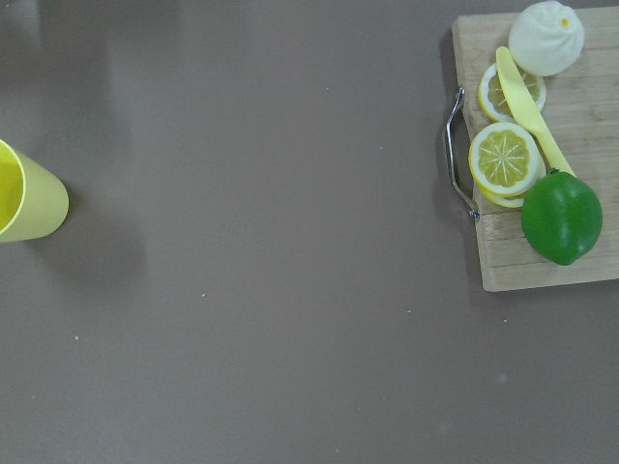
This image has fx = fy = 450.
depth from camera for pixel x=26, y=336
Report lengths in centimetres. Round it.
37
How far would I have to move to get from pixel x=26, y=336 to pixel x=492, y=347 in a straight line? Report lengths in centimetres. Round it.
39
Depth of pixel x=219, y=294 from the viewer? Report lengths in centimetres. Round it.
38
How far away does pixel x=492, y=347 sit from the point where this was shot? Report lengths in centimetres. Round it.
38
